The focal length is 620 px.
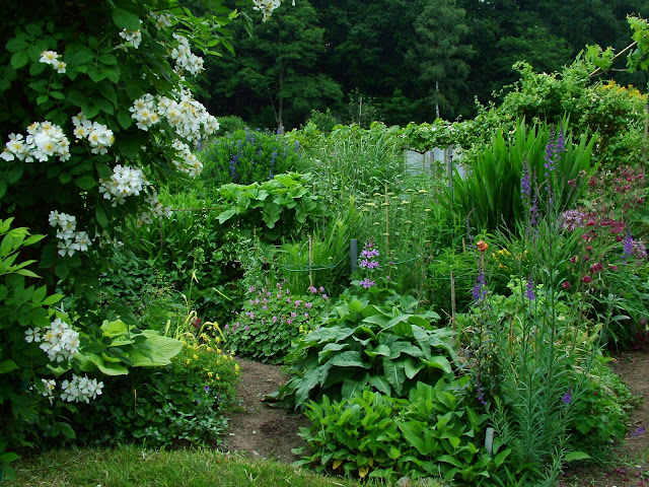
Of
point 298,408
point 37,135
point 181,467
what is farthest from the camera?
point 298,408

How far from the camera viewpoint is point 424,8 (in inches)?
1619

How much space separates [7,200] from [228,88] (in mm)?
34458

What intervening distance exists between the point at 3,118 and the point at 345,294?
256 cm

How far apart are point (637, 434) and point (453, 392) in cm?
100

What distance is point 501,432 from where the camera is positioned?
9.54 ft

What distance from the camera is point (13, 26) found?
87.2 inches

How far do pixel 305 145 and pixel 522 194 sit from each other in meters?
8.00

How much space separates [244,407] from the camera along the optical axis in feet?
12.2

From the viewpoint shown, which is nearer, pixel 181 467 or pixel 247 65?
pixel 181 467

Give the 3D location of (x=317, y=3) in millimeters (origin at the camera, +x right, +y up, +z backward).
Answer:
(-440, 16002, -41688)

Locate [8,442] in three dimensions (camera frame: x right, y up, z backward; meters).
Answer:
(-1.35, -0.85, -2.67)

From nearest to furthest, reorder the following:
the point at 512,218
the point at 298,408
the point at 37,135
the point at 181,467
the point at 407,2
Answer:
the point at 37,135, the point at 181,467, the point at 298,408, the point at 512,218, the point at 407,2

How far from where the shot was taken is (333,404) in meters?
3.44

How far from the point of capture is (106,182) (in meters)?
2.14

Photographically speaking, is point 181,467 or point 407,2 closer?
point 181,467

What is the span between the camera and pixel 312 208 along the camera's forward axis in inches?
225

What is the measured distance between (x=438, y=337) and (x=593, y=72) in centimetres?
574

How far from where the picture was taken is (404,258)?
15.5ft

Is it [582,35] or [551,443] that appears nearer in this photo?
[551,443]

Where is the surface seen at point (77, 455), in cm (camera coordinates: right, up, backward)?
(-116, -99, -294)

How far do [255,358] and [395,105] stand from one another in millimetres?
34807

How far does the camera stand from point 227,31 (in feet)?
8.05
